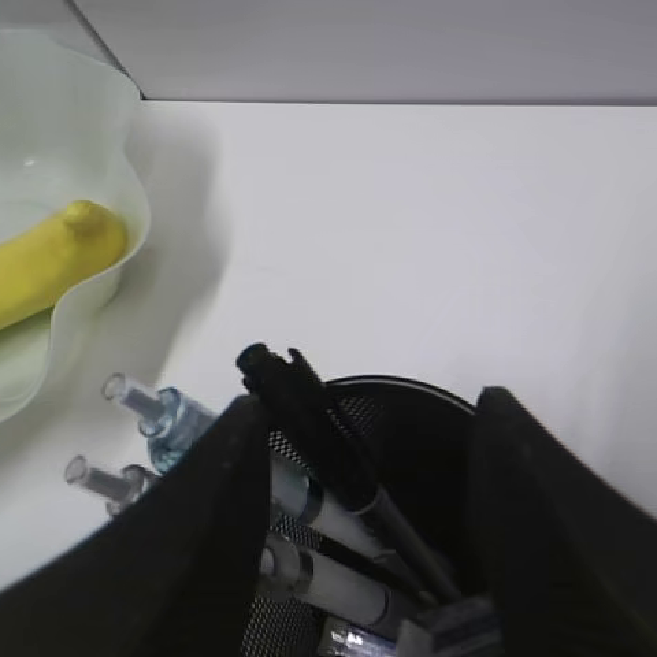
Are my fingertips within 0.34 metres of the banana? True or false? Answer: True.
